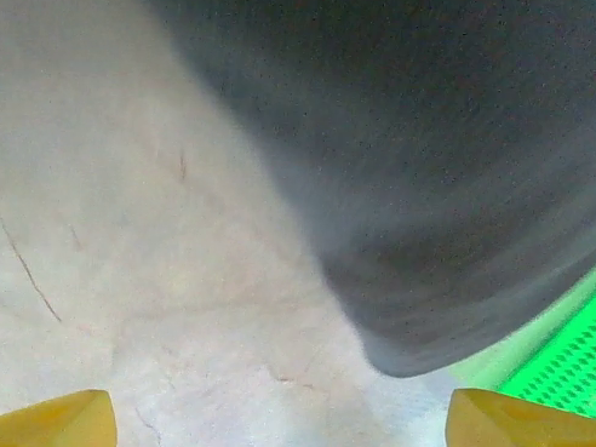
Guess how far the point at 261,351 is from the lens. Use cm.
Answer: The depth is 18.3 centimeters.
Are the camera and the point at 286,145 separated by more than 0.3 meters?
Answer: No
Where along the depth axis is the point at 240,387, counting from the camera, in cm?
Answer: Its depth is about 19.2 centimeters.
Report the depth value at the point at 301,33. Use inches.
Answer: That's 4.1 inches.
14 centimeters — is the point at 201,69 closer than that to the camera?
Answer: Yes
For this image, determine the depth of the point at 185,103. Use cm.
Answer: It's roughly 10.1 centimeters from the lens.
